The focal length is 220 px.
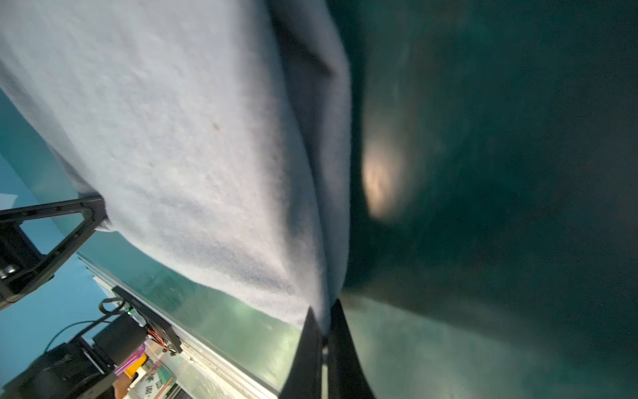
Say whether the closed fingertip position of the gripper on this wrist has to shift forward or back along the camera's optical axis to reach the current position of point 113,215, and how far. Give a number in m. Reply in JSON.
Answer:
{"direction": "forward", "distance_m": 0.073}

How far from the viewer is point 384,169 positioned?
67 mm

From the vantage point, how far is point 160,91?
6.5cm

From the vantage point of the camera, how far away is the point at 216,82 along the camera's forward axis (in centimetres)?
5.5

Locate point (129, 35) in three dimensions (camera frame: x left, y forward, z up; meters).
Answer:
(0.052, 0.061, 0.039)

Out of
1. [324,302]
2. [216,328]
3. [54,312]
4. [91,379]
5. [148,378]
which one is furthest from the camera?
[148,378]

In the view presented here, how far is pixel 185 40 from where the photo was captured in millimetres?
53

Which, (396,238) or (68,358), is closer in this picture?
(396,238)

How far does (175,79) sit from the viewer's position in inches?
2.35

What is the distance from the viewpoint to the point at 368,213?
0.077 m

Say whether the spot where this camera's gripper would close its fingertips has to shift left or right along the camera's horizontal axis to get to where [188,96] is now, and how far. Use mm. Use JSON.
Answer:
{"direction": "left", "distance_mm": 34}

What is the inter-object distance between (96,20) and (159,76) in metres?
0.028

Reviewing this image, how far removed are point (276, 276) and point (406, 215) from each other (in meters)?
0.068

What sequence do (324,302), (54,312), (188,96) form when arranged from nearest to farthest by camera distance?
(188,96) → (324,302) → (54,312)

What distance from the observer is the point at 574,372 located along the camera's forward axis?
0.067 meters

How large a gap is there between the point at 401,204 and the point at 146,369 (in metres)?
0.917

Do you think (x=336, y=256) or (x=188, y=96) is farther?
(x=336, y=256)

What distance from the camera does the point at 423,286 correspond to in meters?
0.080

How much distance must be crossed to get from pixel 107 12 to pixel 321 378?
0.112m

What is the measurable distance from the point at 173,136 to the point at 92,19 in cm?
3.9

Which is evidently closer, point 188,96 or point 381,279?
point 188,96

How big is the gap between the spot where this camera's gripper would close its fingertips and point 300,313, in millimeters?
18

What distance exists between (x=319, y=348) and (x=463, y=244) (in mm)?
52

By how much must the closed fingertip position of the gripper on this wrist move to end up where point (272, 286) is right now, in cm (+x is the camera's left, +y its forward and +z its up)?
(2.2, 1.6, 0.5)

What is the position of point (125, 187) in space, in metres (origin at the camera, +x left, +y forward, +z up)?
(0.107, 0.123, 0.000)

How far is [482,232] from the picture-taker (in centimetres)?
6.2

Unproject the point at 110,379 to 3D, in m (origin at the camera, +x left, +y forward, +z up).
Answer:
(0.308, 0.330, -0.265)
